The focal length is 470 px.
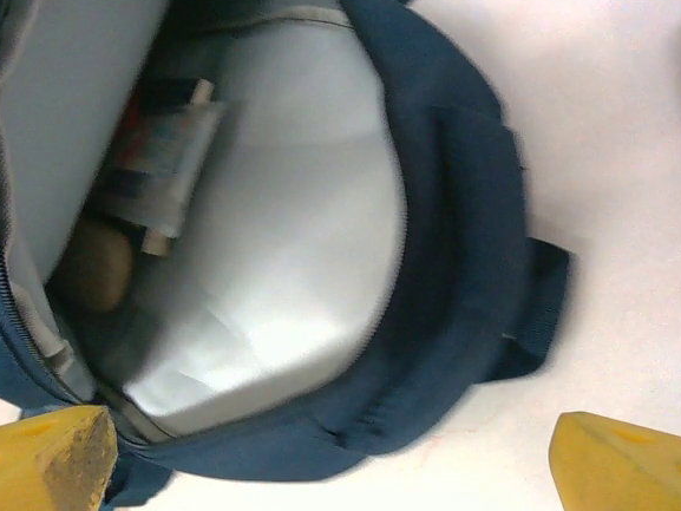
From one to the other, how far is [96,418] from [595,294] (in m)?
0.20

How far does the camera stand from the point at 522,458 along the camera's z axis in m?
0.21

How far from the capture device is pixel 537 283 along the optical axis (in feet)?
0.69

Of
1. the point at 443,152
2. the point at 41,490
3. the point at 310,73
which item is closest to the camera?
the point at 41,490

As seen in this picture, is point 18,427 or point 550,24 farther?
point 550,24

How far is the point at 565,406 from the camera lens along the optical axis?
0.669 ft

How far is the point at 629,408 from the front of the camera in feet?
0.63

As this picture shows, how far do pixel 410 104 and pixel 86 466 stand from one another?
170mm

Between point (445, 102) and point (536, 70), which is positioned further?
point (536, 70)

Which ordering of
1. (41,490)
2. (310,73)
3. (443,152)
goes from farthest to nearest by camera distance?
(310,73) > (443,152) > (41,490)

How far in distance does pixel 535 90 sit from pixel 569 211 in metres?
0.07

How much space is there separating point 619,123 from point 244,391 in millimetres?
221

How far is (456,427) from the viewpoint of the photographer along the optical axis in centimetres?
22.7

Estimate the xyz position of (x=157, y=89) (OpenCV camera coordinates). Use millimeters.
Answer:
(-109, -99, 273)

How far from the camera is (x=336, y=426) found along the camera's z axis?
190mm

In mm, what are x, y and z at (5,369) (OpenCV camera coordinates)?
(-124, 42, 165)

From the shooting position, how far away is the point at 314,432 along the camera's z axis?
7.62 inches

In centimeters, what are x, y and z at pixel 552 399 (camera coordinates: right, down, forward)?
(9.5, 6.4, 20.7)

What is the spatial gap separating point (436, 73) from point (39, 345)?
197mm

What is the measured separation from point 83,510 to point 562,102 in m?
0.26

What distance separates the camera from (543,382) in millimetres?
211

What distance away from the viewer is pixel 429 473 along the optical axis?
0.23m
